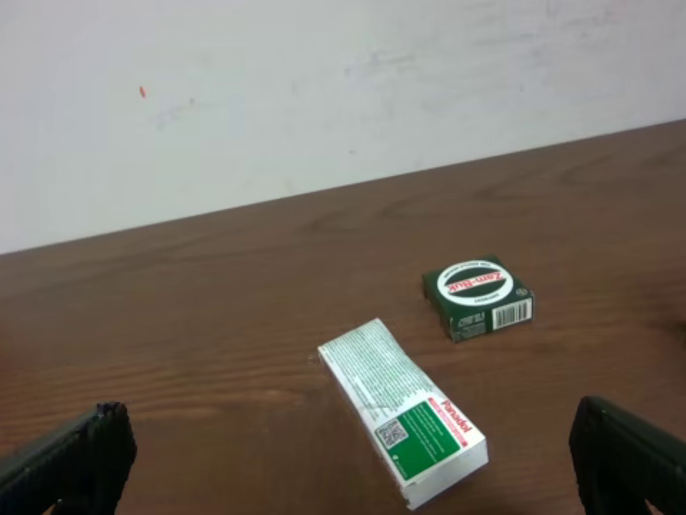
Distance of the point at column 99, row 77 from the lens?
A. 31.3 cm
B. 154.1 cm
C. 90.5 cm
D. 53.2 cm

D. 53.2 cm

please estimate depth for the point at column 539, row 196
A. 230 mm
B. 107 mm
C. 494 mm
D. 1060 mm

C. 494 mm

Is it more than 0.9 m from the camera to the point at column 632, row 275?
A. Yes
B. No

B. No

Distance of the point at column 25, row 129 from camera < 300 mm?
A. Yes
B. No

B. No

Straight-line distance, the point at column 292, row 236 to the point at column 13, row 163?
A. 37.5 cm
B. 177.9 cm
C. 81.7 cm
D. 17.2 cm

A. 37.5 cm

